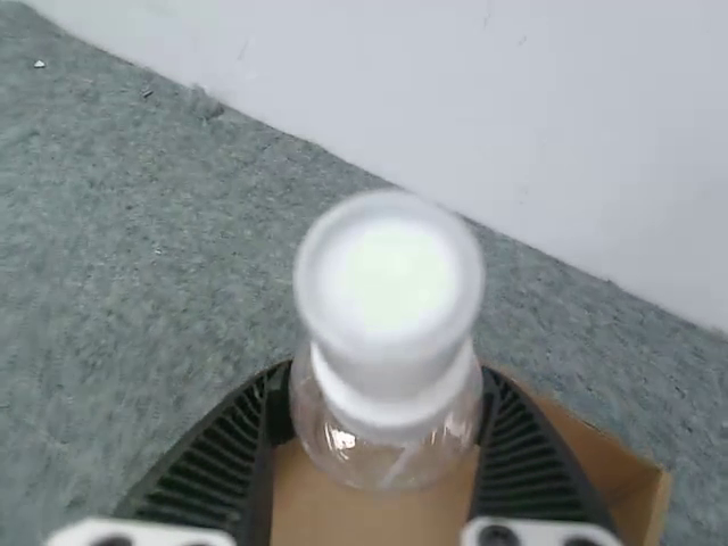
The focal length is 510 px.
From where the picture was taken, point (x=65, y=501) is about 23.4 cm away.
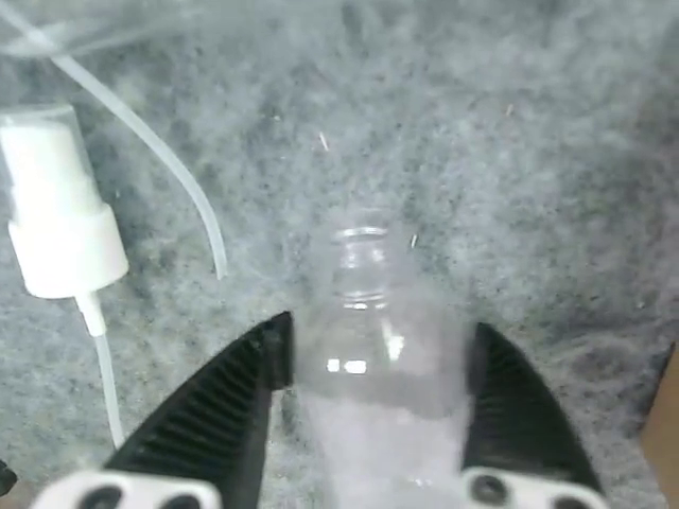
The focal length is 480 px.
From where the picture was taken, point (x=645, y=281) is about 12.9 cm away.
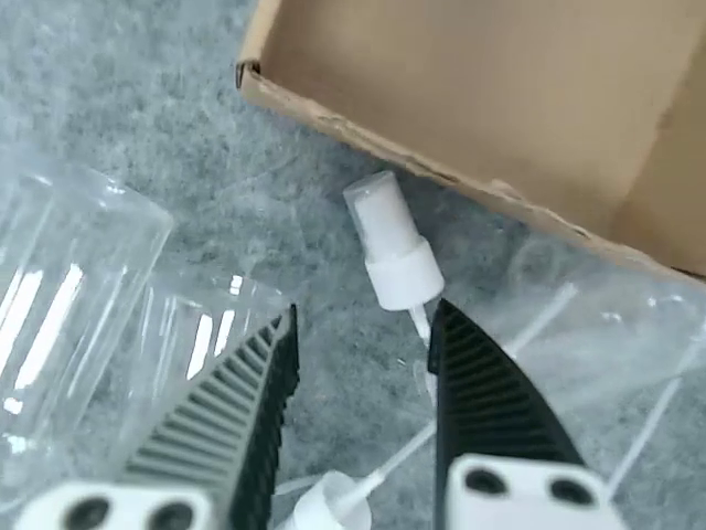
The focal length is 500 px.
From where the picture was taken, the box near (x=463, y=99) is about 18.5 cm away.
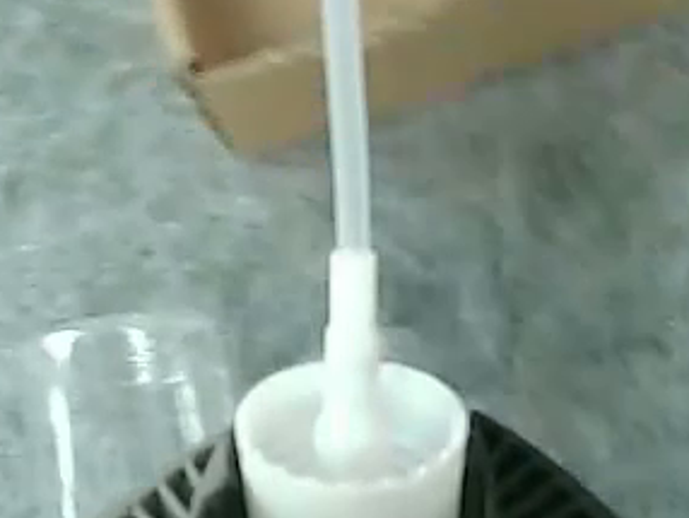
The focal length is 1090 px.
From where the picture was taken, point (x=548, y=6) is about 24.9 cm away.
